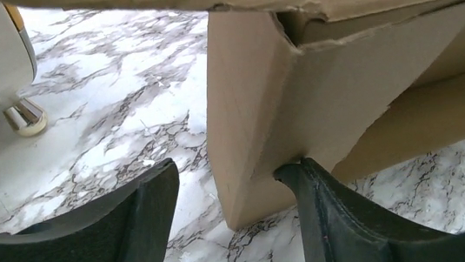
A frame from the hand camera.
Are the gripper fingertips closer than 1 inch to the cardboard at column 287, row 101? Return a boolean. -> false
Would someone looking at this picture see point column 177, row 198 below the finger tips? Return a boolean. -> true
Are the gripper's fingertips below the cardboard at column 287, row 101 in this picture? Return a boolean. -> true
